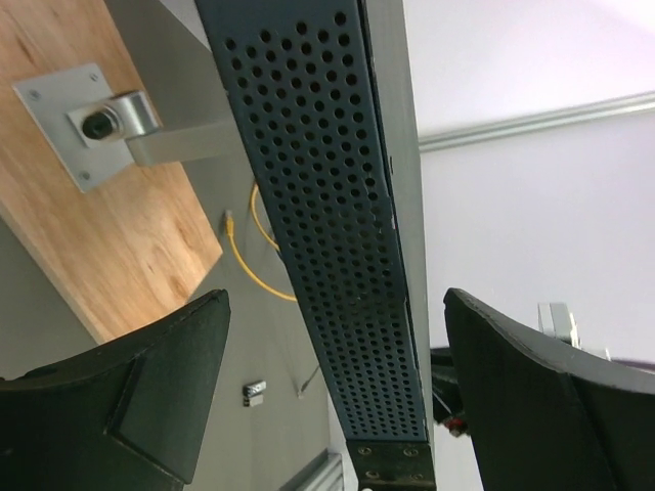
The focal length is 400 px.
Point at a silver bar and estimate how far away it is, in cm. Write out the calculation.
Pixel: (215, 138)
Opposite edges: (181, 128), (187, 159)
Apparent size = √((187 − 181)² + (159 − 128)²) = 32 px
Physical size ≈ 2.8 cm
Depth = focal length × physical size / apparent size = 400 × 2.8 / 32 = 35.0 cm
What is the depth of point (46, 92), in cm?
34.4
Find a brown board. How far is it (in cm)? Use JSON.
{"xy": [126, 250], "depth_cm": 41.0}
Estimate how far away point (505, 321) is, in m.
0.107
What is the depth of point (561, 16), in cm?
74.7
